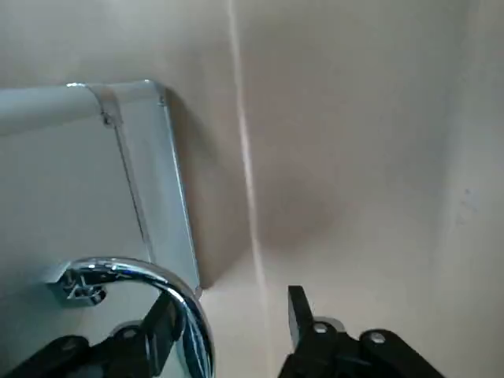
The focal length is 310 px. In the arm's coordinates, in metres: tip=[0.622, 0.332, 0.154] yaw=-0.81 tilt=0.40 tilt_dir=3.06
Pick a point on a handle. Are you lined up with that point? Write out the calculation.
Handle: at (158, 272)
Where the gripper would land: (292, 192)
Offset right in the image: about -0.029 m
Offset up in the image: about 0.023 m (measured parallel to the ground, though from here the point appears below the landing spot)
Image right, in the arm's axes = (cos(yaw), sin(yaw)) = (cos(-0.81), sin(-0.81)) = (0.689, -0.724)
Image up, in the arm's axes = (-sin(yaw), cos(yaw)) = (0.724, 0.689)
Move = offset right * image right + offset up * image up = -0.029 * (0.689, -0.724) + 0.023 * (0.724, 0.689) = (-0.003, 0.037) m
Goal = tip + move = (0.622, 0.332) + (-0.003, 0.037) = (0.619, 0.369) m
Length of the move = sqrt((-0.003)^2 + 0.037^2) = 0.037 m
Lined up (within 0.02 m)? 0.037 >= 0.02, so no
